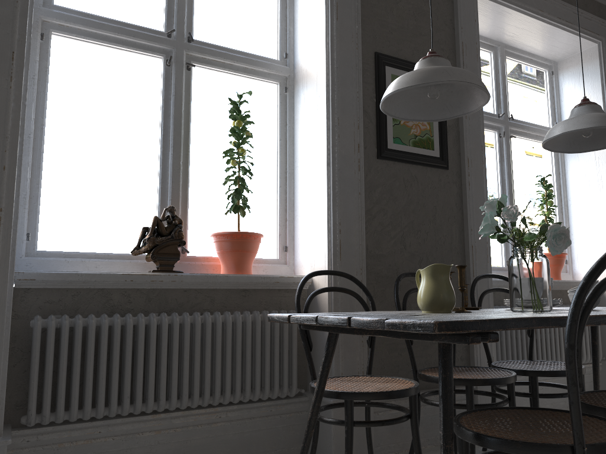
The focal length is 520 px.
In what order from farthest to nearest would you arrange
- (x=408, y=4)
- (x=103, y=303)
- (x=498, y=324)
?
1. (x=408, y=4)
2. (x=103, y=303)
3. (x=498, y=324)

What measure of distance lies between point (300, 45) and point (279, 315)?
5.91 feet

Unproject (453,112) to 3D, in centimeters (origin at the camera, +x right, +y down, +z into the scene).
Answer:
(48, -44, 198)

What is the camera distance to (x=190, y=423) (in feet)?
7.74

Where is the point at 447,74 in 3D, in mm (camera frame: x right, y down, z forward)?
(386, -487, 1667)

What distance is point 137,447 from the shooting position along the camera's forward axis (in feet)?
7.37

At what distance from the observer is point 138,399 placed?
2194mm

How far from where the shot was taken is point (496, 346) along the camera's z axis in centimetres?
341

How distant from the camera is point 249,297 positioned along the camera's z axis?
103 inches

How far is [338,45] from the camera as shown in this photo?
2789 millimetres

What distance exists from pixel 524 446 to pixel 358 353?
1444 millimetres

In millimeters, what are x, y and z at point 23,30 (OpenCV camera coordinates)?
(-1165, -760, 2023)

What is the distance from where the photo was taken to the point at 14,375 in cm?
207

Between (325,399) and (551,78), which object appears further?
(551,78)

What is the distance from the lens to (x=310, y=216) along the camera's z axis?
9.18 ft

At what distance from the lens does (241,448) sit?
8.15 feet

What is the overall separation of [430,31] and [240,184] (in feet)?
5.07

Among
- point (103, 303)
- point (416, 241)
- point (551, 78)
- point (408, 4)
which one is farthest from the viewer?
point (551, 78)

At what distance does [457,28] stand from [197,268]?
2.18m

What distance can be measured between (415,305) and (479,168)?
0.98 m

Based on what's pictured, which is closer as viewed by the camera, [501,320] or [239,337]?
[501,320]

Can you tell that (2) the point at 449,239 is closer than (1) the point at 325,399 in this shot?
No

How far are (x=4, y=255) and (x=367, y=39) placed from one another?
209 centimetres
